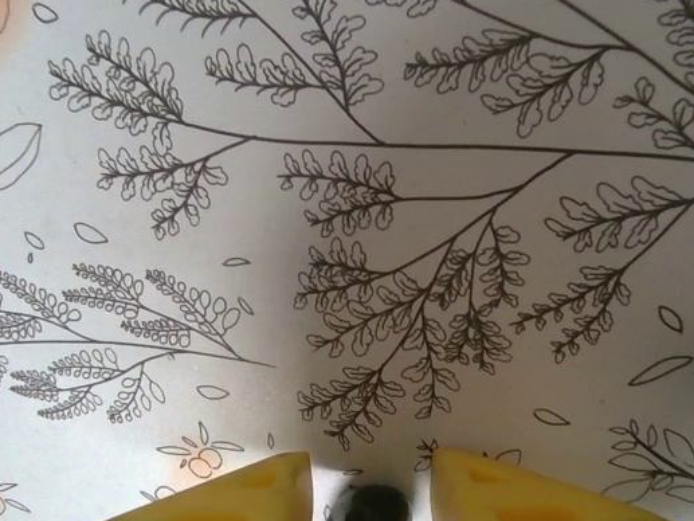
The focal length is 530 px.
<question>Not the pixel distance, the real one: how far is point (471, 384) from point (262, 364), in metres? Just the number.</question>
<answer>0.037</answer>
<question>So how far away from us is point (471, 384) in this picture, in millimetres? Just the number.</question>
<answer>85</answer>
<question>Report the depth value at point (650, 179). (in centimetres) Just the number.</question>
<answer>7.0</answer>
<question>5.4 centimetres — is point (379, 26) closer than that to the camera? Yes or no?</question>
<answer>No.</answer>
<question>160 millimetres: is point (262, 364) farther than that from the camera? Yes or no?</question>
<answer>No.</answer>
